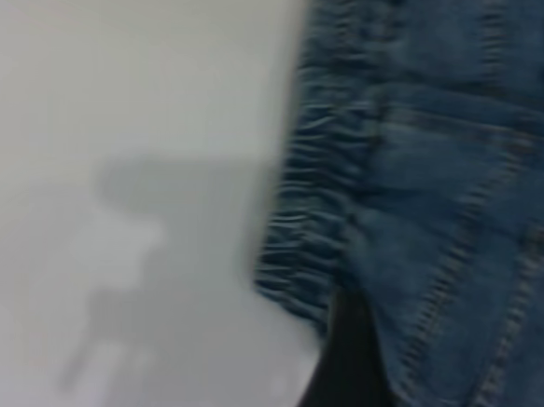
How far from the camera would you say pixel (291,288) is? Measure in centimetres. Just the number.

30.1

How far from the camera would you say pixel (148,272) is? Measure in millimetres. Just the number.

301

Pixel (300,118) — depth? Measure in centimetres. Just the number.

30.5

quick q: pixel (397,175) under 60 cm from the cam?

Yes.

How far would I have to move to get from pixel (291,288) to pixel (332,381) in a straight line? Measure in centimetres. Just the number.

21.3

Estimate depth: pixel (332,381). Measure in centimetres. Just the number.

8.9

